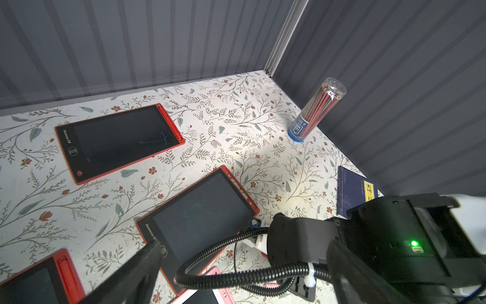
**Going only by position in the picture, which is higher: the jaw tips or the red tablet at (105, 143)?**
The red tablet at (105, 143)

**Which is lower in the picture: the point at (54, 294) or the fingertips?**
The point at (54, 294)

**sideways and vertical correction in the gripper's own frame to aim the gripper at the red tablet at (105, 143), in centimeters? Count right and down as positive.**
(-30.5, 6.7)

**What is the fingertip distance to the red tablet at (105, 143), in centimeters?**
42.1

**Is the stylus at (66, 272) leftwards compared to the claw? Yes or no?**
Yes

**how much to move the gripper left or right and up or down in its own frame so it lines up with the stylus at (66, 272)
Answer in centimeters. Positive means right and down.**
(-26.6, 18.1)

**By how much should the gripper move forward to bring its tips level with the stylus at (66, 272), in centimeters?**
8.9

